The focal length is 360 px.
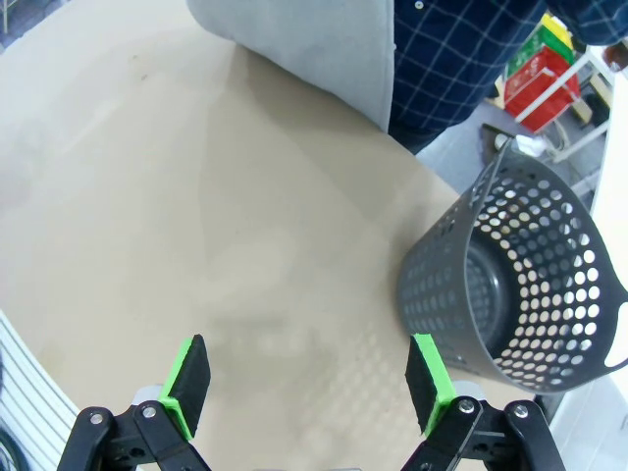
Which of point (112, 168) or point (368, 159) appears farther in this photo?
point (368, 159)

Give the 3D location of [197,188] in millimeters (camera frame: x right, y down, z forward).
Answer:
(-155, -76, 457)

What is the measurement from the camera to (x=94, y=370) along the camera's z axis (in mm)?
369

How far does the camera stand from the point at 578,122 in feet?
6.852

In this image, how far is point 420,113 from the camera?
53.8cm

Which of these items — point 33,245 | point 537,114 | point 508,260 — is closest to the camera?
point 33,245

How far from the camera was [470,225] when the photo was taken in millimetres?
273

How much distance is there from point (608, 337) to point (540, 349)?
111mm

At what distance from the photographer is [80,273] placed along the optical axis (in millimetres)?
396

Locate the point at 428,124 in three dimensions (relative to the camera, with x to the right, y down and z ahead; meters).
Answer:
(0.194, -0.207, 0.560)

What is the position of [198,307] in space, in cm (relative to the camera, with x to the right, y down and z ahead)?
(-14.1, 7.5, 41.8)

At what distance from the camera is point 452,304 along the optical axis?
0.297 metres

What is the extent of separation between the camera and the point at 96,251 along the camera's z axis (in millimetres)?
407

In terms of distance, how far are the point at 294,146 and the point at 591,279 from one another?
0.452 meters

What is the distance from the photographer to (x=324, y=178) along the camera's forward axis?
49.7 cm

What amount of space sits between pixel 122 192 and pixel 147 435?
0.433 meters

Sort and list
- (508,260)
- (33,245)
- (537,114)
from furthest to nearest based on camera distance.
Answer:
(537,114) > (508,260) > (33,245)

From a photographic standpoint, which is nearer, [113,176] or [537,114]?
[113,176]

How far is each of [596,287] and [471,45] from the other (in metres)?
0.354

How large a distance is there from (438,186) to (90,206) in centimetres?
51.3

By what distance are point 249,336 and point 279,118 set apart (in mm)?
314

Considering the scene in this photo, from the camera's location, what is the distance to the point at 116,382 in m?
0.372

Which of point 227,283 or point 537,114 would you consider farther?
point 537,114
